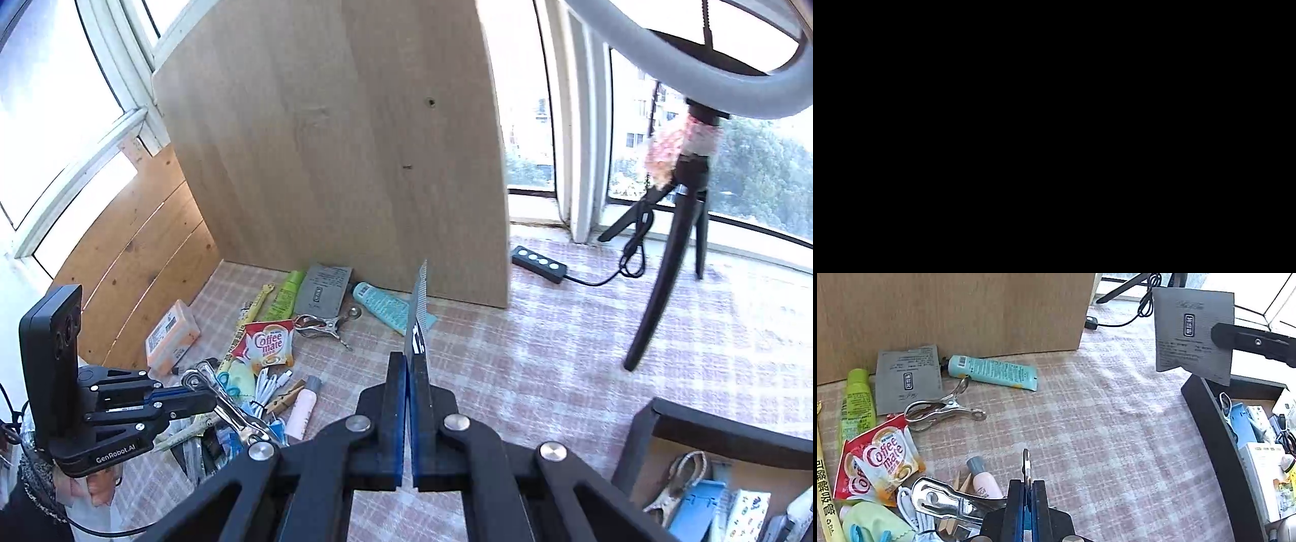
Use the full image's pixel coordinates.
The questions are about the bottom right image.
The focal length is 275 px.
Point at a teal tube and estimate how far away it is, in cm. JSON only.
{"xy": [993, 372], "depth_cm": 30.7}
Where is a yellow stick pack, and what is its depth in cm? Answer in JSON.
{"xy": [821, 478], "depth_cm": 19.4}
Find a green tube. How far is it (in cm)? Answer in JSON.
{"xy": [855, 402], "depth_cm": 24.5}
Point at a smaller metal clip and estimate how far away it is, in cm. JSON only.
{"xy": [943, 409], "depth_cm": 26.1}
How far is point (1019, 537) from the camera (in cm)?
8.3
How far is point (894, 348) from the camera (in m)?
0.278
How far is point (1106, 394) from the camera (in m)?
0.337
